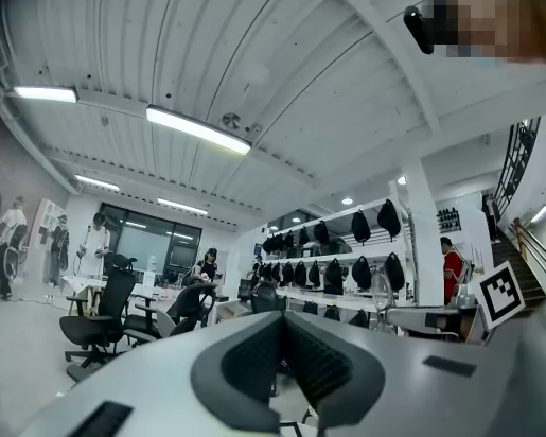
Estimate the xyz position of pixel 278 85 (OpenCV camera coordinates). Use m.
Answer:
(0.042, -1.334, 1.369)

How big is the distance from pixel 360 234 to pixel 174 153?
9.631 ft

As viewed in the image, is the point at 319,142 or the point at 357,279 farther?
the point at 319,142

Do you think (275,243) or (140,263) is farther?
(140,263)

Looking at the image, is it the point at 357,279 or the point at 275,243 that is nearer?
the point at 357,279

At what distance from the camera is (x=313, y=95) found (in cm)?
142.7

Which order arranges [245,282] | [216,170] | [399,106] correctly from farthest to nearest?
[245,282] > [216,170] > [399,106]

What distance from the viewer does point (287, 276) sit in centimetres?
187.5

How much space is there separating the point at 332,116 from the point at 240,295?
503.6cm

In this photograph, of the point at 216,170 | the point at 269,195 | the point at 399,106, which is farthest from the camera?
the point at 269,195

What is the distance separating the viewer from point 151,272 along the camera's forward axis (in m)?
3.71

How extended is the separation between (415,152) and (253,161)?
2042mm

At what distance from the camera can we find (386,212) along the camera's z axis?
1067mm

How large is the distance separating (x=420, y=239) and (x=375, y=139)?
1352 mm

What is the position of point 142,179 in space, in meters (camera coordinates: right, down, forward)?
(-2.804, -0.888, 2.915)

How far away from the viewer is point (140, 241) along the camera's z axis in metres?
3.74

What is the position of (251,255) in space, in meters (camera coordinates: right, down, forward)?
(-0.716, 1.221, 5.226)

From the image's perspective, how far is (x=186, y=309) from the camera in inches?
22.17

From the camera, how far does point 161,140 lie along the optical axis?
6.906ft

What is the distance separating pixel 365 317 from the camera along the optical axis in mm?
956

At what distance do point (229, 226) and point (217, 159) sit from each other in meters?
2.87

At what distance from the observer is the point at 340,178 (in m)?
2.35

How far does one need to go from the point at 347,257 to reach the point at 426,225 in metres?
0.86
